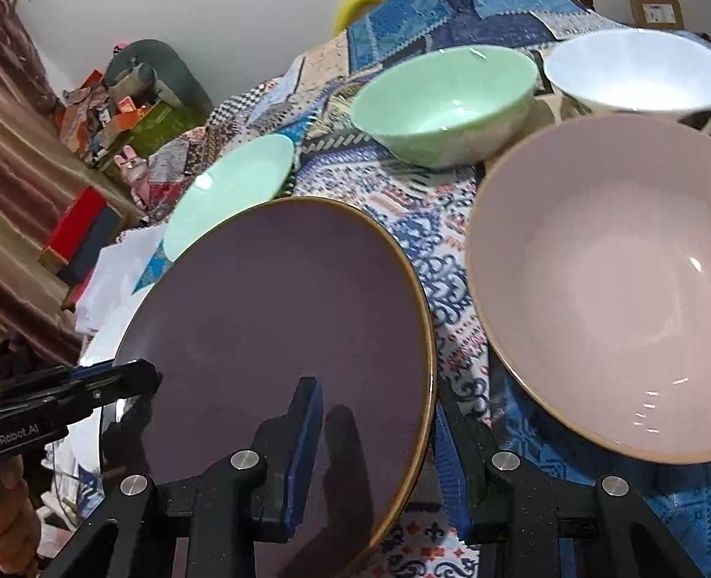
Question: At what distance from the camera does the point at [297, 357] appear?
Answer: approximately 5.7 inches

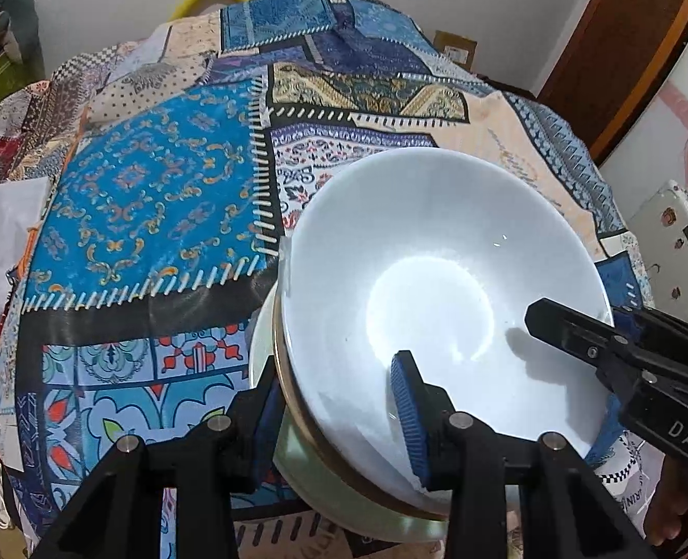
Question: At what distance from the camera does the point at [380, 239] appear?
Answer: approximately 5.5 inches

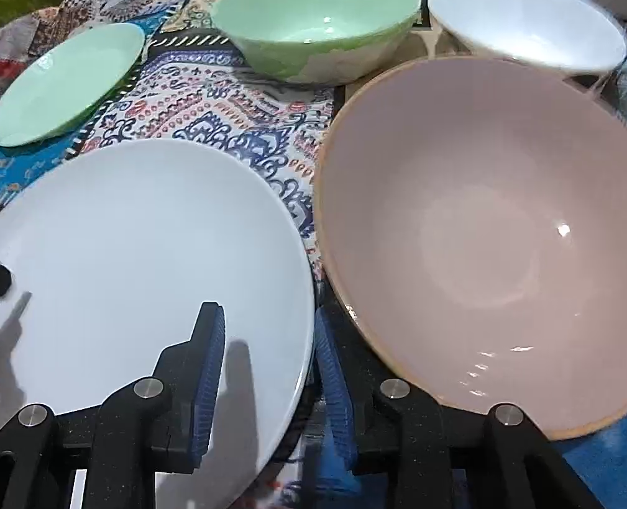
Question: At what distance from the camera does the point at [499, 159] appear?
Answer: approximately 6.6 inches

